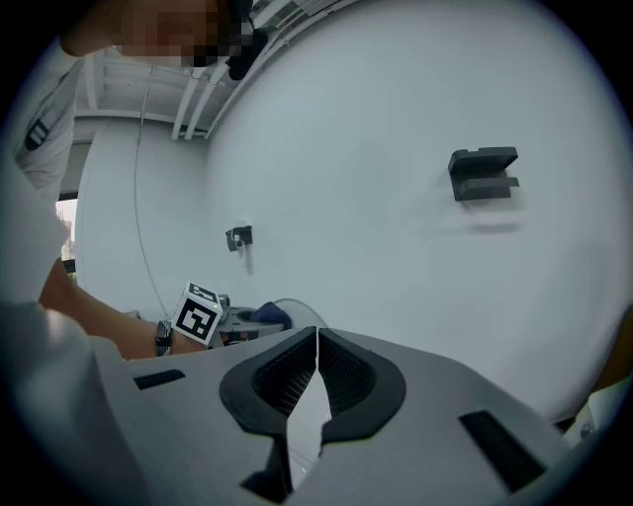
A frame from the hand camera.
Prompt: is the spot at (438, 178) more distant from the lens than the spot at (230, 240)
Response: no

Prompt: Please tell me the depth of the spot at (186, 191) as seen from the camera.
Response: 1.316 m

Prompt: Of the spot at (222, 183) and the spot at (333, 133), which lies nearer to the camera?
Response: the spot at (333, 133)

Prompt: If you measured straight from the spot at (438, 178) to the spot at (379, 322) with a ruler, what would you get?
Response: 0.479 m

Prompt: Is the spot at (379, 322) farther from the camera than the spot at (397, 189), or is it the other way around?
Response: the spot at (379, 322)

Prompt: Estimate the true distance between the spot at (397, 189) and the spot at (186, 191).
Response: 2.048 m

